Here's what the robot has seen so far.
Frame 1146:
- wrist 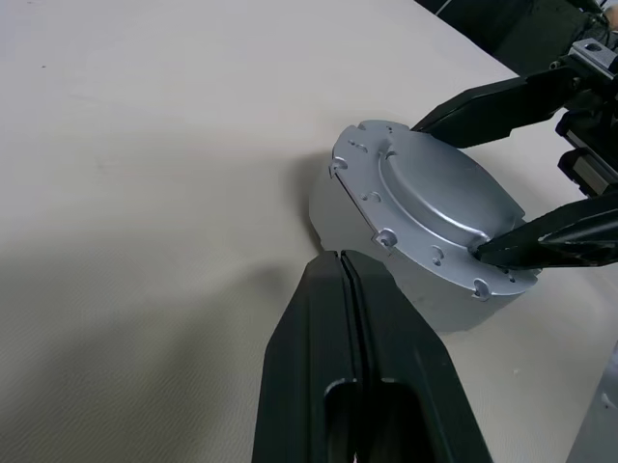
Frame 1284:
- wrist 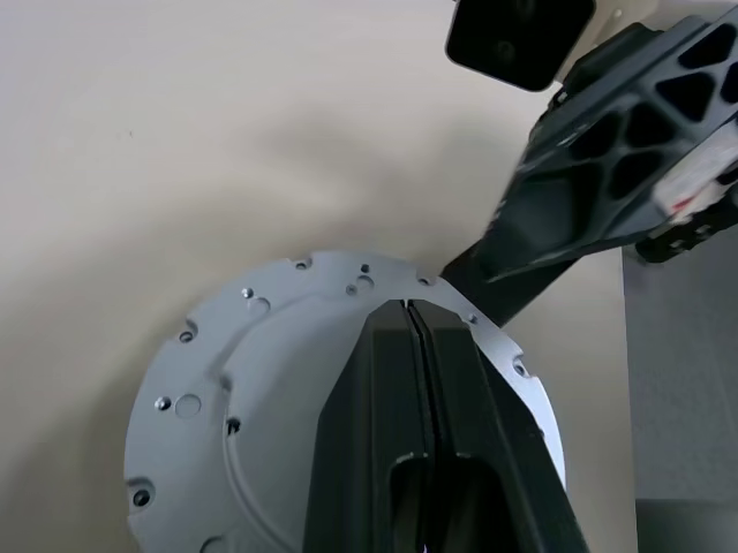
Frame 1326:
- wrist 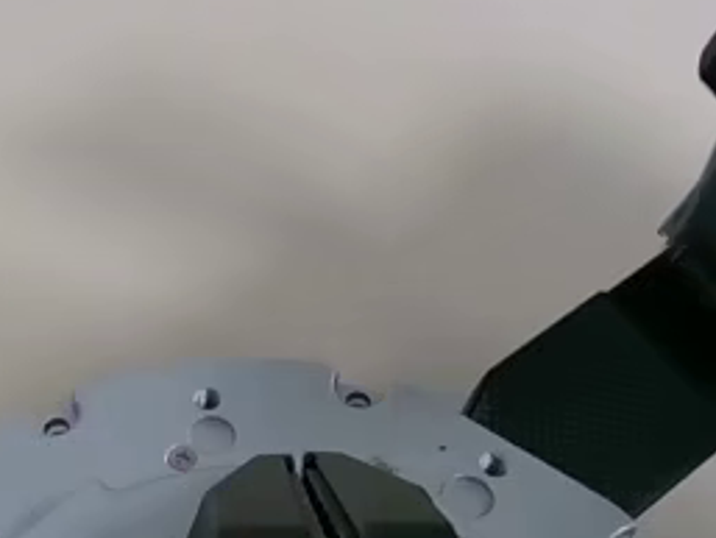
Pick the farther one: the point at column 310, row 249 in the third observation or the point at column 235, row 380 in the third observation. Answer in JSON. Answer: {"estimate": "point at column 310, row 249 in the third observation"}
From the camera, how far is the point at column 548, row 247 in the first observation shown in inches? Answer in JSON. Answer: {"estimate_in": 4.9}
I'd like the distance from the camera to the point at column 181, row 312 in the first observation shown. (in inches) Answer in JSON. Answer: {"estimate_in": 4.8}
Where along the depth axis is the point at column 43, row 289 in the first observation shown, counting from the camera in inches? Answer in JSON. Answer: {"estimate_in": 4.3}
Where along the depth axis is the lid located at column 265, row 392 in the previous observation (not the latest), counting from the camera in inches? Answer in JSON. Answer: {"estimate_in": 3.6}
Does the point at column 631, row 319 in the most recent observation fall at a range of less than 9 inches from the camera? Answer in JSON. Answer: {"estimate": true}
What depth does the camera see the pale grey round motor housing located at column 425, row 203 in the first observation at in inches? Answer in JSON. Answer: {"estimate_in": 5.3}
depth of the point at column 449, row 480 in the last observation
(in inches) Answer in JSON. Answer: {"estimate_in": 4.5}
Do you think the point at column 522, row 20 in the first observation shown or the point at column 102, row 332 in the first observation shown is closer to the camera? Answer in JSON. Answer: {"estimate": "point at column 102, row 332 in the first observation shown"}
